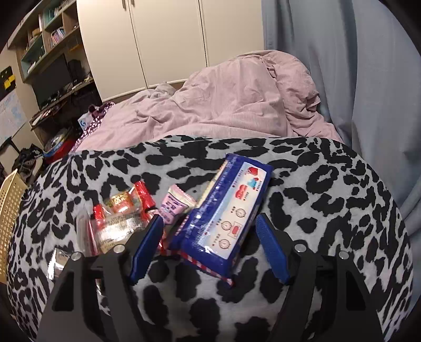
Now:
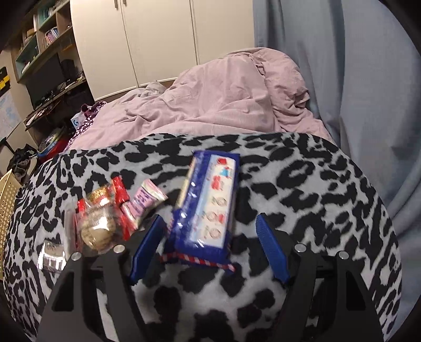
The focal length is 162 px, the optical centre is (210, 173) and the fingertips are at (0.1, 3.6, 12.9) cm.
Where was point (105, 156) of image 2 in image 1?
[123, 158]
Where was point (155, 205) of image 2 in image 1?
[185, 211]
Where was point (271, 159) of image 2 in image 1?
[299, 164]
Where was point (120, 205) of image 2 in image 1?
[145, 211]
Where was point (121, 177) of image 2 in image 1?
[144, 181]
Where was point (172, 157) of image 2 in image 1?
[199, 161]
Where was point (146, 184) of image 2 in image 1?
[173, 190]
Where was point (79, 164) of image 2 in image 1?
[92, 166]
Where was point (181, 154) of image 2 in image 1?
[209, 157]
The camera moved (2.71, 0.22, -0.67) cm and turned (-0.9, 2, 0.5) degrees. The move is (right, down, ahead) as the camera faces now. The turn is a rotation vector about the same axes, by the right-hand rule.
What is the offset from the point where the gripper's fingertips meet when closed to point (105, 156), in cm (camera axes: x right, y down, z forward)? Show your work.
Same point in image 1: (123, 158)
Lens distortion: too large to triangulate
Depth by eye ≈ 20.3 cm
Right of the camera ≈ -15.4 cm
Down from the camera ≈ -2.5 cm
From the fingertips = (right, down, depth) - fingertips = (-15.4, -2.5, 20.3) - (0.1, 3.6, 12.9) = (-15.5, -6.1, 7.4) cm
Between the fingers? no
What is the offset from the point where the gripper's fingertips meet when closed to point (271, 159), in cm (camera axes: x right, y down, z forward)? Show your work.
Same point in image 1: (299, 164)
Lens distortion: too large to triangulate
Depth by eye ≈ 17.8 cm
Right of the camera ≈ 7.1 cm
Down from the camera ≈ -1.6 cm
From the fingertips = (right, down, depth) - fingertips = (7.1, -1.6, 17.8) - (0.1, 3.6, 12.9) = (7.0, -5.2, 4.9) cm
Between the fingers? no
